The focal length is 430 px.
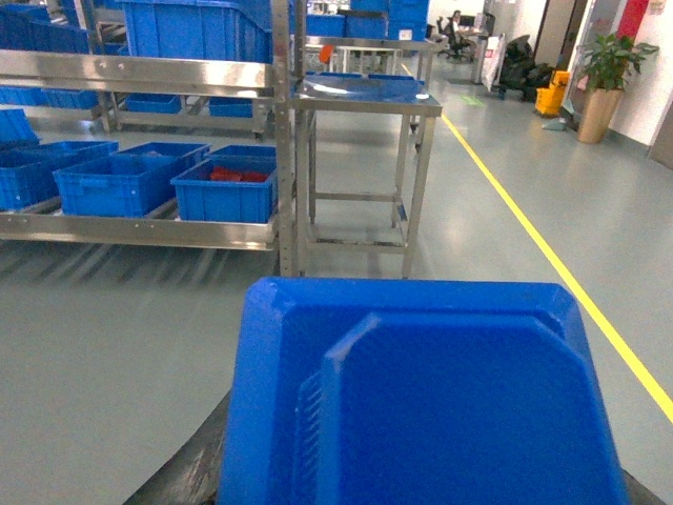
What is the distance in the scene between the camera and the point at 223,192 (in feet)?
5.100

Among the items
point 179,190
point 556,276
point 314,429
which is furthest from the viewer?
point 556,276

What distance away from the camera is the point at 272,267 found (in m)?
2.040

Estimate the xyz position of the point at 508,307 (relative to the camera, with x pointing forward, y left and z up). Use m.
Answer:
(0.070, -0.027, -0.007)

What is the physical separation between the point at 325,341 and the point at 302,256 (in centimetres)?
183.9

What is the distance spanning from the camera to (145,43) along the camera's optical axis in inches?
50.00

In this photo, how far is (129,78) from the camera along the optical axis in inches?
51.02

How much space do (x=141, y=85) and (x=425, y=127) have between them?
96.5cm

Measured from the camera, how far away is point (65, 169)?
1.589 metres

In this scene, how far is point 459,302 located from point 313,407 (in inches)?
1.13

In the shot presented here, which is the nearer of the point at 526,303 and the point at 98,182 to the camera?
the point at 526,303

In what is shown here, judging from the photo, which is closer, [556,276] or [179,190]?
[179,190]

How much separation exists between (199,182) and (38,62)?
0.568 m

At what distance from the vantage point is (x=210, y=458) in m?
0.070

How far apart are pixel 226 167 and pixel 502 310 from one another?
6.661 feet

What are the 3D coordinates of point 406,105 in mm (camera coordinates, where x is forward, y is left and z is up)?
(1539, -221, 572)

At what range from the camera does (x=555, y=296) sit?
0.073 metres

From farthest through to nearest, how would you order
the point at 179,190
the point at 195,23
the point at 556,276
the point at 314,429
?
1. the point at 556,276
2. the point at 179,190
3. the point at 195,23
4. the point at 314,429

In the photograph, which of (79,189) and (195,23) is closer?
(195,23)

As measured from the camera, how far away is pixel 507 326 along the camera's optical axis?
2.55 inches

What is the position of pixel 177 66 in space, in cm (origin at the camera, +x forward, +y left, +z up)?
(128.2, 50.9, 59.6)

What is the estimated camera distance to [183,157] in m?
1.974

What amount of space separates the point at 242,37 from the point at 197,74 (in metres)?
0.187
